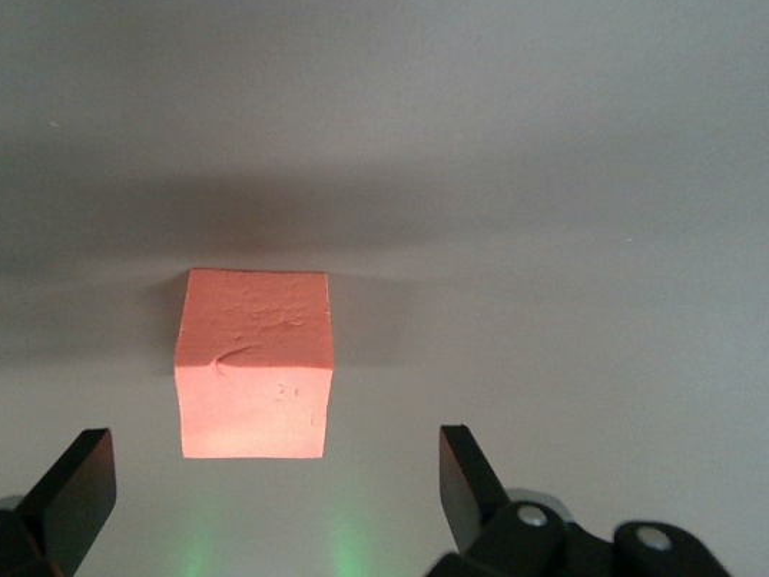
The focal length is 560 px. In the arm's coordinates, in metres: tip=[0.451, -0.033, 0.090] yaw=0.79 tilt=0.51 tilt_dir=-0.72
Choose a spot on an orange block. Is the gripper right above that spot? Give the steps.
Orange block: pixel (255, 341)
Where the gripper would land: (279, 233)
Offset right in the image ≈ -0.010 m
Offset up in the image ≈ -0.023 m
Image right, in the arm's axes = (cos(yaw), sin(yaw)) = (cos(0.79), sin(0.79)) = (0.704, 0.710)
Image up, in the arm's axes = (-sin(yaw), cos(yaw)) = (-0.710, 0.704)
Move = offset right × image right + offset up × image up = -0.010 × (0.704, 0.710) + (-0.023) × (-0.710, 0.704) = (0.009, -0.023) m
New position = tip + move = (0.451, -0.033) + (0.009, -0.023) = (0.460, -0.056) m
Distance to move = √(0.009² + (-0.023)²) = 0.025 m
Lined up (within 0.02 m)? 0.025 ≥ 0.02, so no
